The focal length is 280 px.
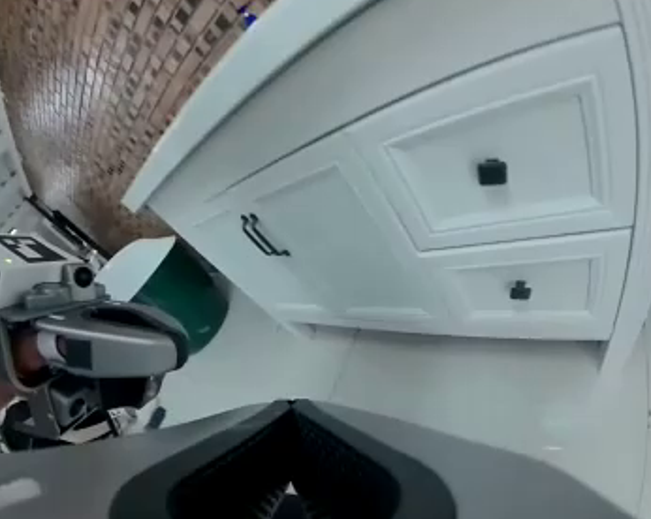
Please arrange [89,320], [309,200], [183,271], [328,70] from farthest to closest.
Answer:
[183,271]
[309,200]
[328,70]
[89,320]

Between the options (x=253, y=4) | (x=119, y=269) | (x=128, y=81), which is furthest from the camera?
(x=119, y=269)

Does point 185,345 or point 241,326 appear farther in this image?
point 241,326

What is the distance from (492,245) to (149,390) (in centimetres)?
43.9

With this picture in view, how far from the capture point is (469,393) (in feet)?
2.118

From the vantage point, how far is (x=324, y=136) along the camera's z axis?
0.357 meters

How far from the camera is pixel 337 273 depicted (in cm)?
60.6

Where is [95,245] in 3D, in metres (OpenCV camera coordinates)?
(-2.860, -0.186, 2.902)

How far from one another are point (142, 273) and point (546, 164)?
162.4 cm

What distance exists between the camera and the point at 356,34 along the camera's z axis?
0.239 m

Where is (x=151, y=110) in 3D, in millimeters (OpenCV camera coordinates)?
(-788, -698, 1084)

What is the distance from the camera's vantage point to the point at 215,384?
1.235 metres

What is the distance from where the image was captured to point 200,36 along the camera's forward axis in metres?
0.744

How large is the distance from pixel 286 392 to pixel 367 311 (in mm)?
522

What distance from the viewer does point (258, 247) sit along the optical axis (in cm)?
61.6

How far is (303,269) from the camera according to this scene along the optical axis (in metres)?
0.652

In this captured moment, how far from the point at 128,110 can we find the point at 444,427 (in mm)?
1787

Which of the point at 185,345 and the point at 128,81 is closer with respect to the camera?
the point at 185,345

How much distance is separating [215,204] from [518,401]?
0.826 meters

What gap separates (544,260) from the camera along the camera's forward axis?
0.349 m

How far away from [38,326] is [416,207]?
41.5 centimetres

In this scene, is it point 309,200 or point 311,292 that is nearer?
point 309,200

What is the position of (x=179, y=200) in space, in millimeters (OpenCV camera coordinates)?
(-349, -145, 625)
